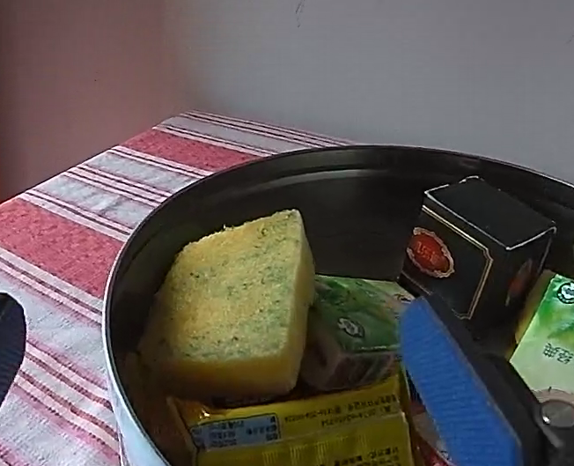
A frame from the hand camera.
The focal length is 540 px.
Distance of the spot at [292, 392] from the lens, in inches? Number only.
6.9
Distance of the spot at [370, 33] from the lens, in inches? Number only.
18.8
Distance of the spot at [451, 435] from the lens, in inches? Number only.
3.7
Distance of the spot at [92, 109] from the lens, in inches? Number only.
25.6
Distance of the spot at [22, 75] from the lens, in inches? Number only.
26.6
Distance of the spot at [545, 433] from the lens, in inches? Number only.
2.9
